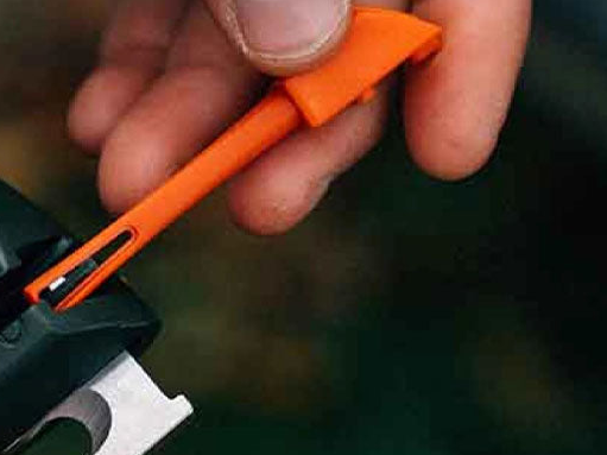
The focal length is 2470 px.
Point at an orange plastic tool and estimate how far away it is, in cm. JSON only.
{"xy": [245, 146], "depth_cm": 34.6}
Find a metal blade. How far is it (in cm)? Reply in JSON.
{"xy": [114, 425], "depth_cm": 32.6}
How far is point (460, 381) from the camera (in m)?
0.489
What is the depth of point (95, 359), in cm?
32.7
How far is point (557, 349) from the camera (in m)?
0.489
